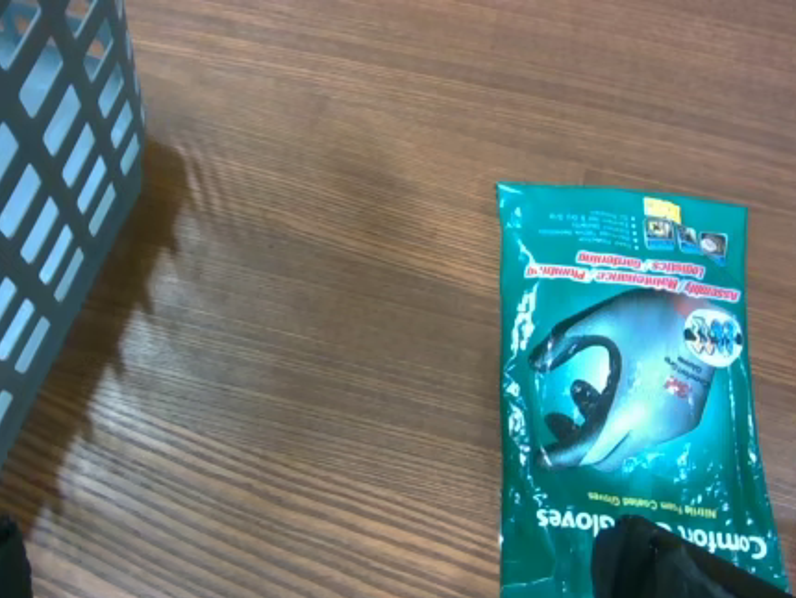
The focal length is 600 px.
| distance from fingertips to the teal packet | 0.255 m. |
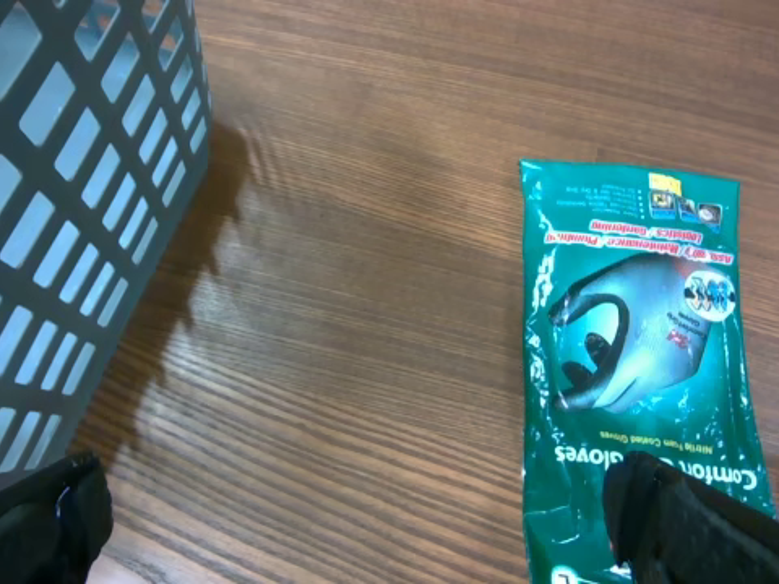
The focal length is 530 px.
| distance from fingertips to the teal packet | 0.255 m. |
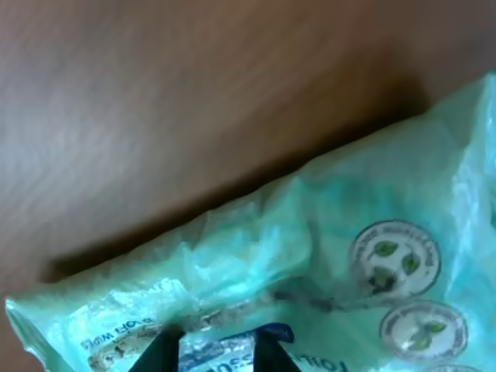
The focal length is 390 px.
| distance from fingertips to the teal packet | 0.044 m. |
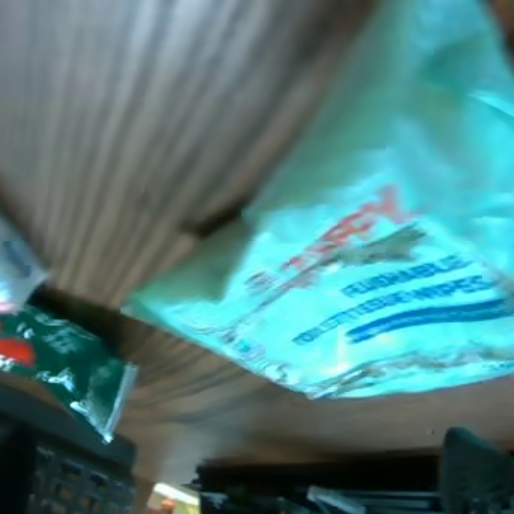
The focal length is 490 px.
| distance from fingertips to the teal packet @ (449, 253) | 0.054 m. |
